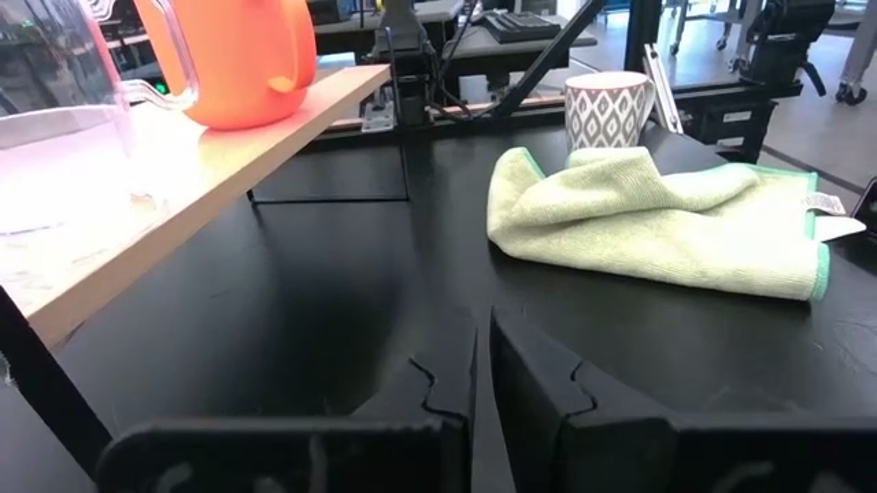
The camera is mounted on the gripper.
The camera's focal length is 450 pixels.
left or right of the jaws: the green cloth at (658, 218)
Right
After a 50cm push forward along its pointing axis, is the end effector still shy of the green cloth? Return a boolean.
False
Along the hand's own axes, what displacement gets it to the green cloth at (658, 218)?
Right: 16.6cm; down: 4.3cm; forward: 25.3cm
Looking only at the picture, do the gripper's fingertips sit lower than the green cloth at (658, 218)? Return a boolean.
True
